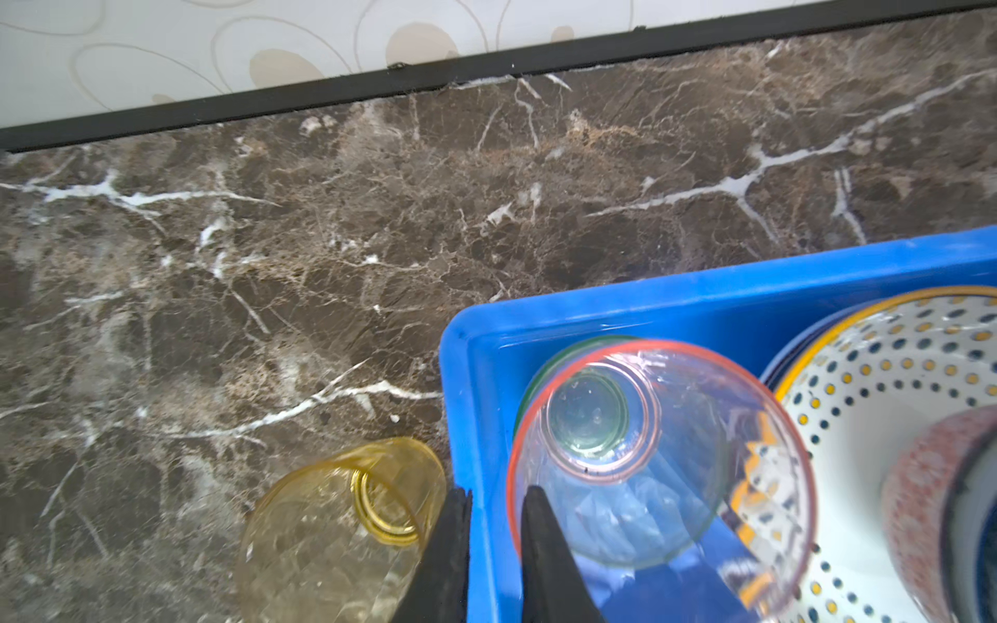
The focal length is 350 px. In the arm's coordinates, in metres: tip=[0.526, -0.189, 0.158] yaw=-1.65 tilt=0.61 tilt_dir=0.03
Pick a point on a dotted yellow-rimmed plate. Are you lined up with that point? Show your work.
Dotted yellow-rimmed plate: at (901, 366)
Spot straight below the gripper: (501, 456)
Error right in the image ~ 0.211 m
Error up in the image ~ 0.035 m
Image right, in the arm's axes = (cos(yaw), sin(yaw)) = (cos(-1.65), sin(-1.65)) = (-0.079, -0.997)
Image up, in the arm's axes = (-sin(yaw), cos(yaw)) = (0.997, -0.079)
Move = error right * image right + error up * image up = 0.211 * (-0.079, -0.997) + 0.035 * (0.997, -0.079) = (0.018, -0.213) m
Target = tip + move = (0.526, -0.189) + (0.018, -0.213) = (0.544, -0.402) m
Distance to move = sqrt(0.018**2 + (-0.213)**2) = 0.214 m
Lined up (within 0.02 m)? 0.214 >= 0.02, so no
